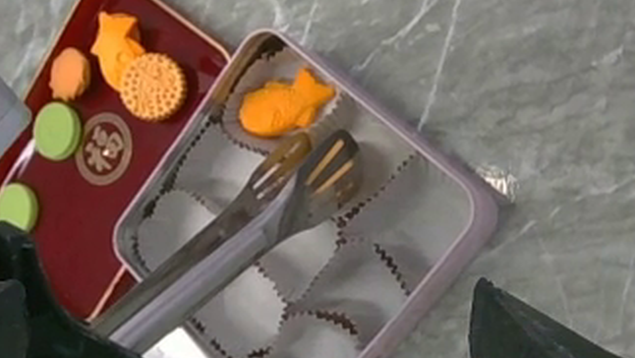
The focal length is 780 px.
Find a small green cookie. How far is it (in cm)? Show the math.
Location: (56, 126)
Endpoints: (57, 103), (57, 160)
Size in the image = 160 − 103 = 57 px
Physical size ≈ 4.5 cm
Depth = focal length × physical size ÷ size in the image = 780 × 4.5 ÷ 57 = 61.6 cm
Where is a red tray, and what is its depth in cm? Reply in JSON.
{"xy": [87, 189], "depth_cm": 60.1}
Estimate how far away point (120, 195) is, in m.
0.584
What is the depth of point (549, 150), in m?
0.439
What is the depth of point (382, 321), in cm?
45.8
